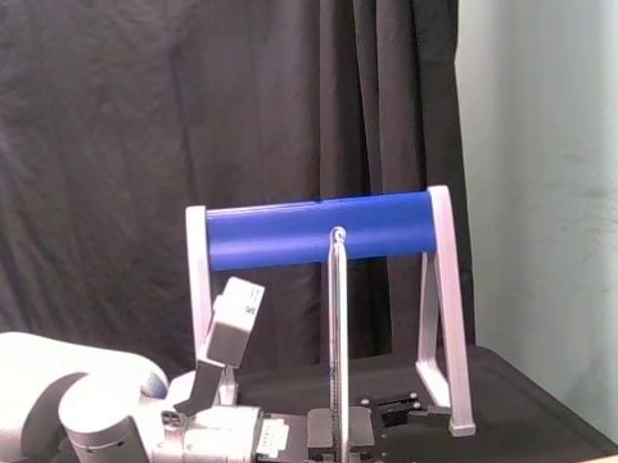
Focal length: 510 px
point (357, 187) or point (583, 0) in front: Point (583, 0).
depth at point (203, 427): 37.3 cm.
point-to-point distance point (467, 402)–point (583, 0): 73.1 cm.
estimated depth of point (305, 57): 113.9 cm.
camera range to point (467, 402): 56.9 cm.
